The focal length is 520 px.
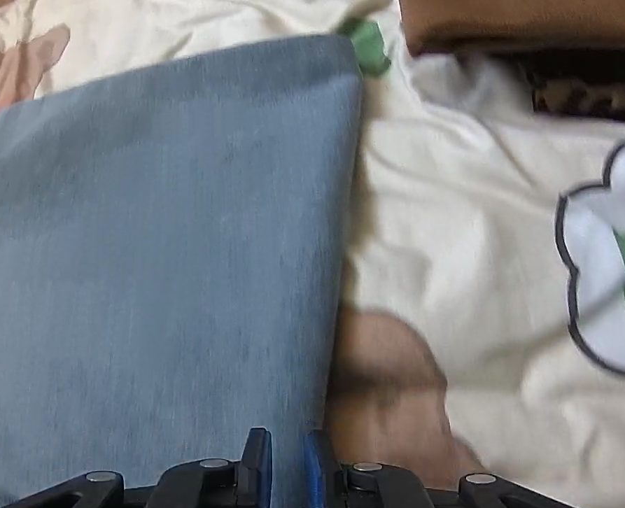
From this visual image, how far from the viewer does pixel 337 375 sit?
0.683 feet

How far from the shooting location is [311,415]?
189 millimetres

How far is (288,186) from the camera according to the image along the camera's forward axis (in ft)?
0.776

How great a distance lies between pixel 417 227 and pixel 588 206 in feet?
0.262

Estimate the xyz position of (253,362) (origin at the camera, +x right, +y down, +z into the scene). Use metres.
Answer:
(-0.023, 0.042, 0.201)

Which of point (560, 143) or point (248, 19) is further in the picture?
point (248, 19)

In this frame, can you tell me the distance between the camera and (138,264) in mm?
242

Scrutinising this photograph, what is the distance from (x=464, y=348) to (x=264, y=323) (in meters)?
0.081

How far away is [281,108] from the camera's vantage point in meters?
0.259

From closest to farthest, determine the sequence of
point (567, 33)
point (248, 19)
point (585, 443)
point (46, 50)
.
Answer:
1. point (585, 443)
2. point (567, 33)
3. point (248, 19)
4. point (46, 50)

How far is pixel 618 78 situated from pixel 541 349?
14.3cm

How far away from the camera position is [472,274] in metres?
0.206

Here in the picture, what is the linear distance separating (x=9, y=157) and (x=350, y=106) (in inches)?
8.63

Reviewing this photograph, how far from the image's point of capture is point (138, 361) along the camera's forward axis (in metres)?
0.215

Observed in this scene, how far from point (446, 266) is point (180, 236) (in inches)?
4.83

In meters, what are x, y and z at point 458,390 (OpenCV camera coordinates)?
(0.059, 0.053, 0.197)

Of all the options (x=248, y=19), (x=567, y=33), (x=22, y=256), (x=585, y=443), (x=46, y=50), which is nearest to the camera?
(x=585, y=443)

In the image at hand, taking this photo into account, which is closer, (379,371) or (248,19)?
(379,371)

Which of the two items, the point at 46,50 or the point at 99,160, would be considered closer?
the point at 99,160

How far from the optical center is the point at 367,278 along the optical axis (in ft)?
0.715

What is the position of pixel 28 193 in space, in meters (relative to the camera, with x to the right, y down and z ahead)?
(-0.173, -0.042, 0.285)

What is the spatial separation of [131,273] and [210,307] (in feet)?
0.165

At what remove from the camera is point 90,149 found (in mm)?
285
